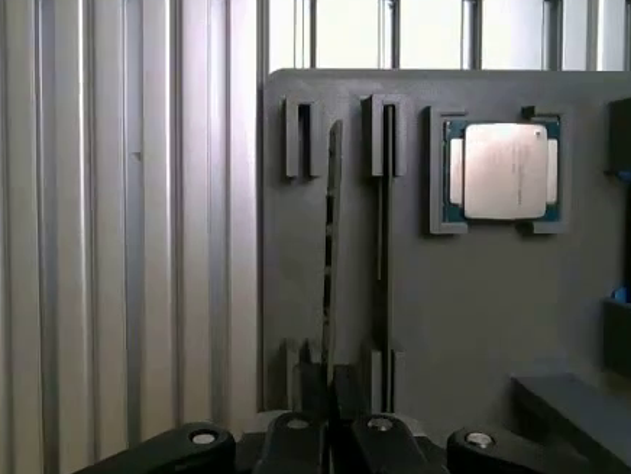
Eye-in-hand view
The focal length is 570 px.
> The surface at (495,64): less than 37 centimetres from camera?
Yes.
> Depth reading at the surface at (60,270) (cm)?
25.9 centimetres.
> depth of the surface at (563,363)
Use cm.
28.0 centimetres.
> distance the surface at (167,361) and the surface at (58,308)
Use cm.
5.7 centimetres.
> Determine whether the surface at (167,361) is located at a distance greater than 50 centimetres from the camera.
No.
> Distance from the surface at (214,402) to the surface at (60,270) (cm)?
9.6 centimetres.
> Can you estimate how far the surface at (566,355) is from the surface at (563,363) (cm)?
0.4 centimetres.
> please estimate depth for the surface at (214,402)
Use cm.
27.2 centimetres.
